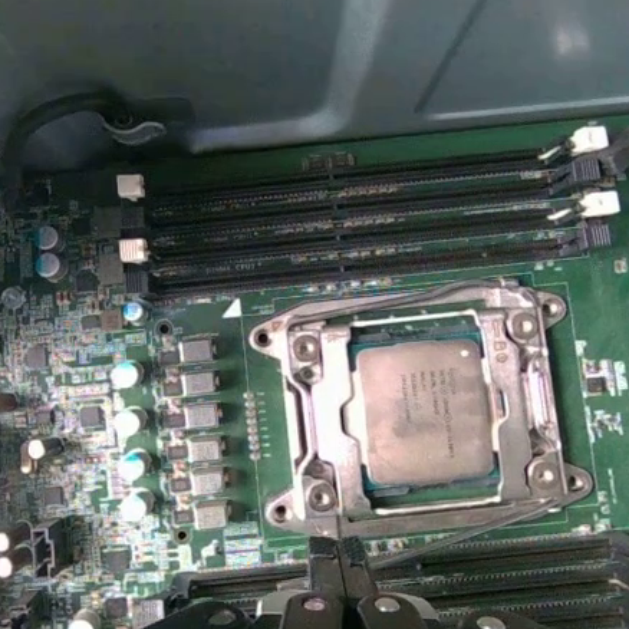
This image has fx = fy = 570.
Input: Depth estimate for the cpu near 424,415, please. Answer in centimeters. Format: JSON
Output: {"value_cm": 17.5}
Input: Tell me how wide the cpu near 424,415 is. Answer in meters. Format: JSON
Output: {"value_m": 0.039}
